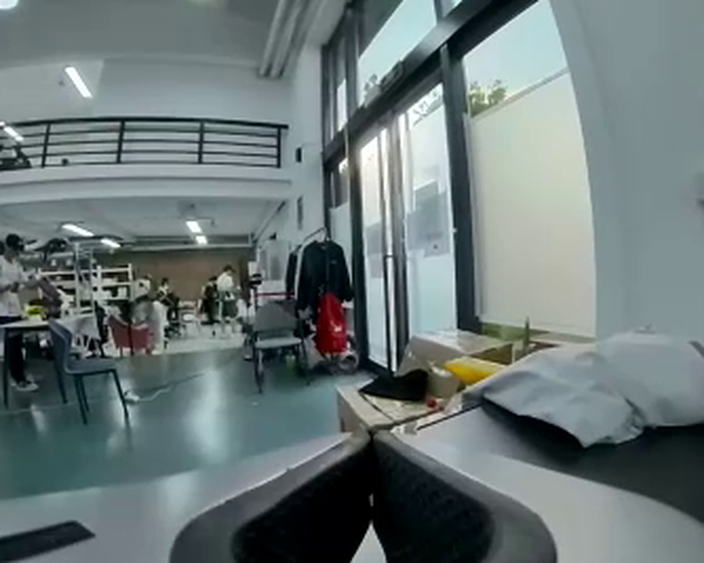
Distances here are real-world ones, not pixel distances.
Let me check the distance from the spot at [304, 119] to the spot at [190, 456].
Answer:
The actual distance between the spot at [304, 119] and the spot at [190, 456] is close to 4094 mm.
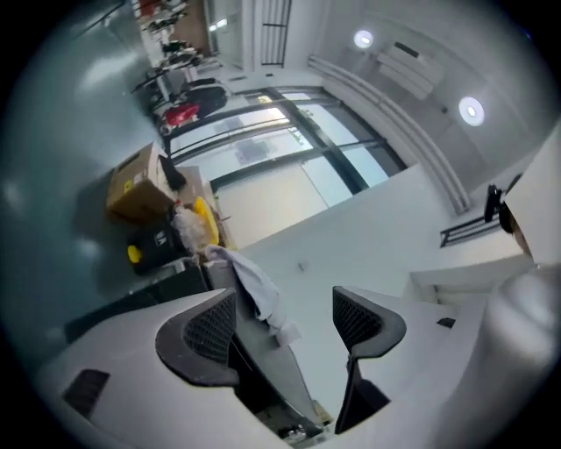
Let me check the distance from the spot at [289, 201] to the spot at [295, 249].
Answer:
The actual distance between the spot at [289, 201] and the spot at [295, 249] is close to 701 mm.
